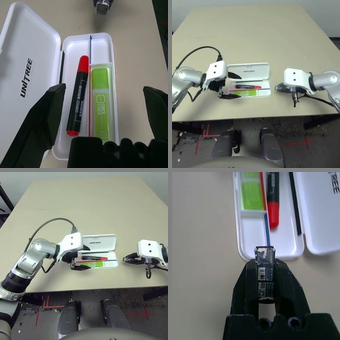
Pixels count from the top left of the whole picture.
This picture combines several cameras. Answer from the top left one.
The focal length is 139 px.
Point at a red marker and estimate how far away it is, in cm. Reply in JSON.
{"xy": [77, 98], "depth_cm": 20.0}
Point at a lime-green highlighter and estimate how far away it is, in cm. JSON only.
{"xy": [101, 105], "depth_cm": 19.3}
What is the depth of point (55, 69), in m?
0.226
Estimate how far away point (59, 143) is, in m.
0.189
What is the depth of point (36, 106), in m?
0.087
